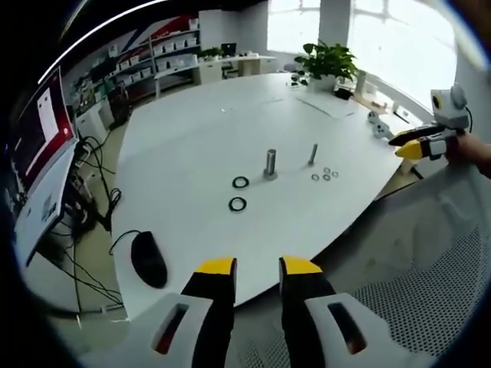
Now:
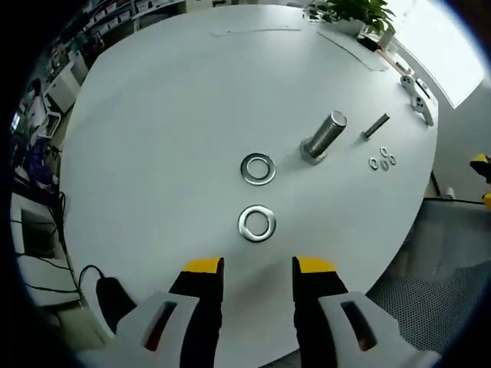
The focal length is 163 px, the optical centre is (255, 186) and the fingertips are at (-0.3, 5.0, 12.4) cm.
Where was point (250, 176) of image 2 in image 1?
[236, 187]
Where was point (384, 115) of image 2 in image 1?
[315, 145]
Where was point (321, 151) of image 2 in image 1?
[272, 172]
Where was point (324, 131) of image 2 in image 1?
[269, 159]
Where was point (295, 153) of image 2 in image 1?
[261, 174]
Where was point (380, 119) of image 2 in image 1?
[313, 149]
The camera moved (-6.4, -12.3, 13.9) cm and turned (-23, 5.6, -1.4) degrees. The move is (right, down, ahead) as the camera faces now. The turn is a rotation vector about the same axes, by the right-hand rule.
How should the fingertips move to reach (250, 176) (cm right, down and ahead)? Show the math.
Same point in image 1: (236, 187)
Lens distortion: small
Corrected for the turn = (236, 187) rotated by (23, -5.6, 1.4) degrees = (218, 117)
Shift in y = 117 - 176 = -59 px
Pixels from centre = 117 - 186 = -69 px
Depth = (focal length * move down - pixels from centre * move ahead) / shift = (163 * (-12.3) - (-69) * 13.9) / (-59) = (-2004.9 - (-959.1)) / (-59) = -1045.8 / (-59) = 17.7 cm
Right of the camera = (x - centre x) * depth / focal length = (250 - 255) * 17.7 / 163 = -0.5 cm
Down from the camera = (y - centre y) * depth / focal length = (176 - 186) * 17.7 / 163 = -1.1 cm
Offset = (right, down, depth) - fingertips = (-0.5, -1.1, 17.7) - (-0.3, 5.0, 12.4) = (-0.2, -6.1, 5.3) cm
Between the fingers? no
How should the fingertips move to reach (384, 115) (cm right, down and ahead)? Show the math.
Same point in image 1: (315, 145)
Lens distortion: too large to triangulate
Depth ≈ 14.9 cm
Right of the camera ≈ 17.2 cm
Down from the camera ≈ -9.5 cm
Offset = (right, down, depth) - fingertips = (17.2, -9.5, 14.9) - (-0.3, 5.0, 12.4) = (17.5, -14.5, 2.5) cm
Between the fingers? no
